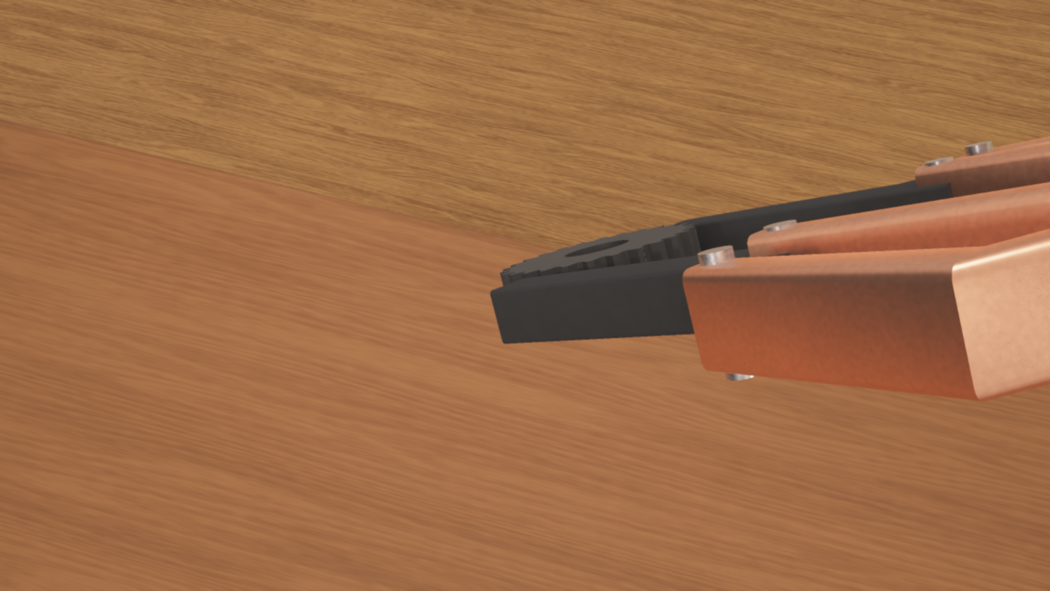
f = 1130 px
Operator: Checking: how far is pixel (804, 271) from my camera right now? Answer in a sentence.
Robot: Judging by eye, pixel (804, 271) is 12.2 centimetres from the camera.
Operator: Is the gap between the camera and pixel (871, 244) smaller than 30 centimetres? (yes/no)
Robot: Yes.
Operator: Identify the one closer to the camera: pixel (1029, 226) or pixel (604, 565). Answer in a sentence.
Robot: Depth-wise, of pixel (1029, 226) and pixel (604, 565), the nearer is pixel (1029, 226).
